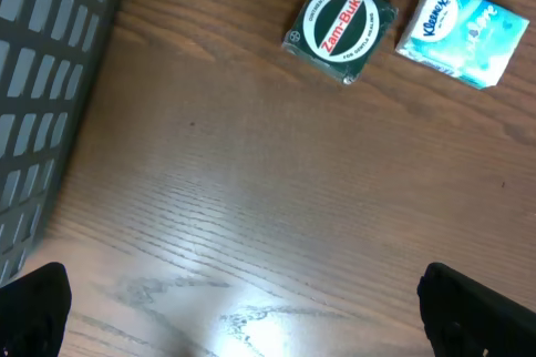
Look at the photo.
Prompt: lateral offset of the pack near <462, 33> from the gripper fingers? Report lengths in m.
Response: Right: 0.160 m.

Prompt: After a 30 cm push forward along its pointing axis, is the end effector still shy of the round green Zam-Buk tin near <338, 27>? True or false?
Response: False.

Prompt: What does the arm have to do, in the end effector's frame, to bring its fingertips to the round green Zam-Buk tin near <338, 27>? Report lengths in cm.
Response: Right: 7.2 cm / up: 4.3 cm / forward: 20.9 cm.

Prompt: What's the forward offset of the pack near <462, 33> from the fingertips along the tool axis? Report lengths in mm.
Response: Approximately 201 mm.

